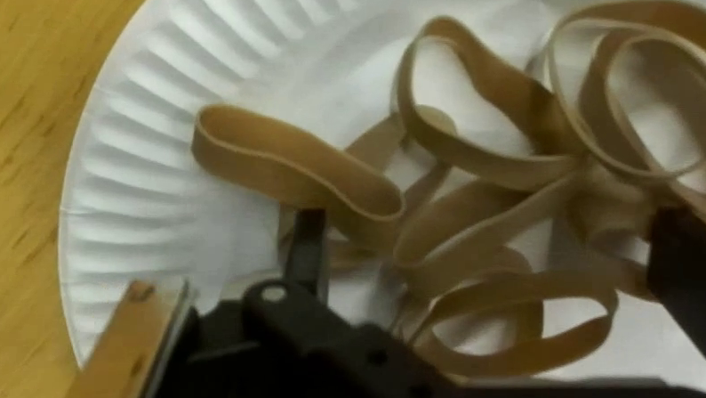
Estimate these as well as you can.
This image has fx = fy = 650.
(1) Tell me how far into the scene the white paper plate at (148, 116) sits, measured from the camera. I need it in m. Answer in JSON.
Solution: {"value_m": 0.169}
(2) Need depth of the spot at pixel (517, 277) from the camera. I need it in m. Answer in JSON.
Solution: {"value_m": 0.175}
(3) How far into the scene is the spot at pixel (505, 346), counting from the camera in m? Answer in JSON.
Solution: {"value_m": 0.187}
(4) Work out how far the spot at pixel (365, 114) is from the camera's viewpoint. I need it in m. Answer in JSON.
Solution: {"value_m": 0.169}
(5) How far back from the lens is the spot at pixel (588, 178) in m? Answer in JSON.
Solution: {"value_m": 0.163}
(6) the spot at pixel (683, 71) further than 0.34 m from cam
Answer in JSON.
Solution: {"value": false}
